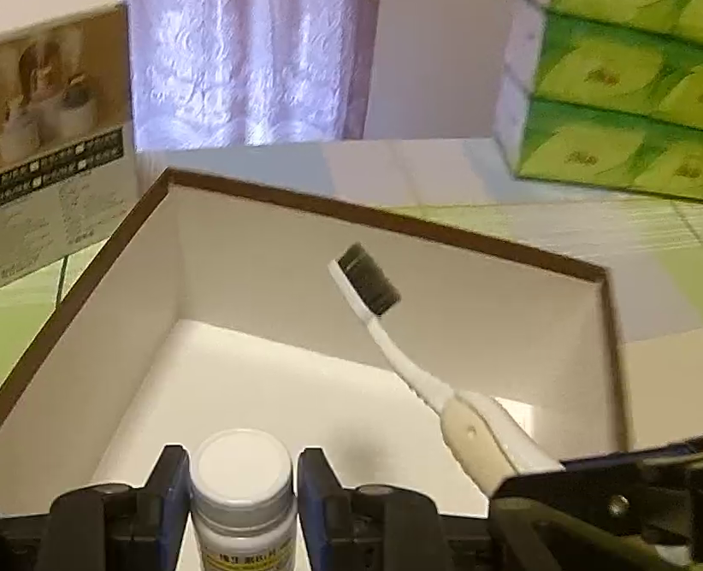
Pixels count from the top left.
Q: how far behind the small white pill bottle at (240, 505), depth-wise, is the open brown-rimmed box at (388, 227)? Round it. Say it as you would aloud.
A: Twenty-one centimetres
